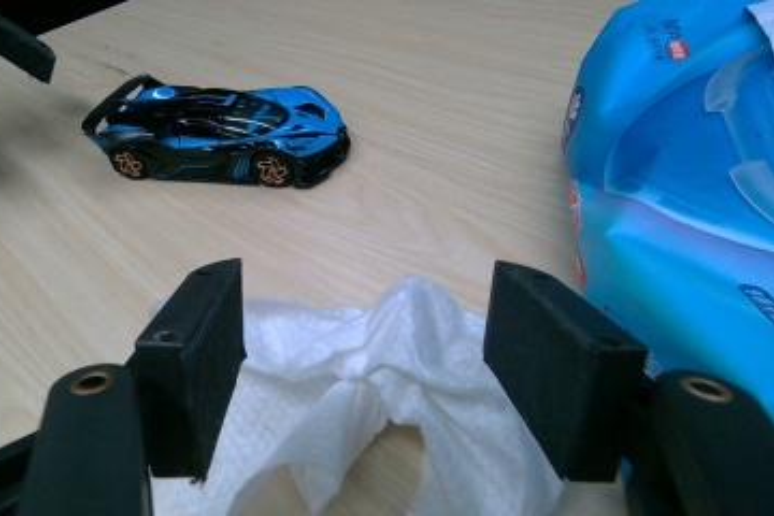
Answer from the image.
Of the two, the toy car at pixel column 181, row 134 and the blue wipes pack at pixel column 669, row 123, the one nearest the camera is the blue wipes pack.
The toy car at pixel column 181, row 134 measures 56 millimetres across.
The physical length of the toy car at pixel column 181, row 134 comes to roughly 155 millimetres.
The toy car at pixel column 181, row 134 lies at a distance from the blue wipes pack at pixel column 669, row 123 of about 223 millimetres.
